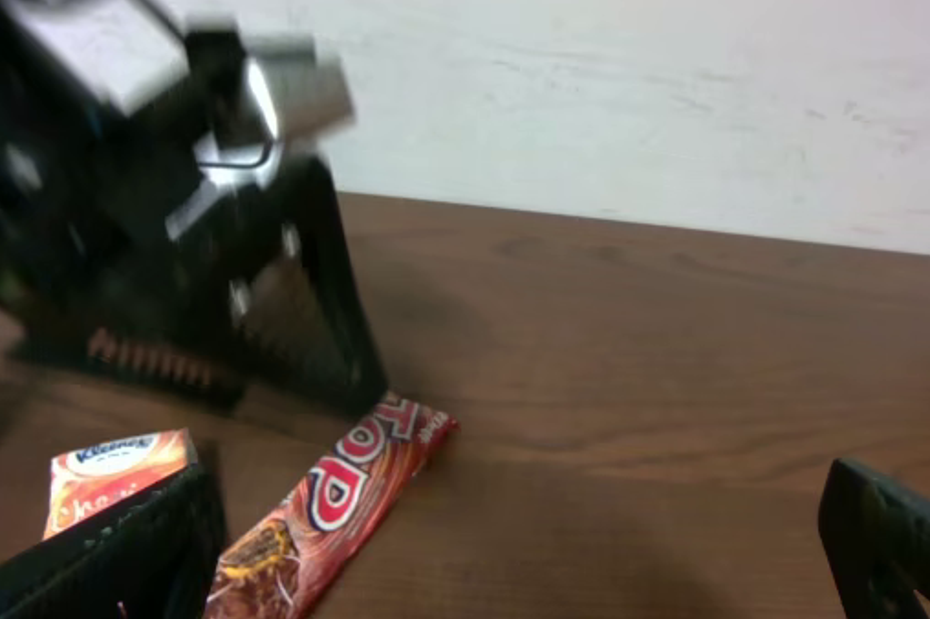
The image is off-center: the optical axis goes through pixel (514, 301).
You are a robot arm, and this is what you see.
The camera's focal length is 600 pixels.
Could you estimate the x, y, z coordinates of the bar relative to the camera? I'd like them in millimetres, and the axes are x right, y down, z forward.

(-81, 90, 261)

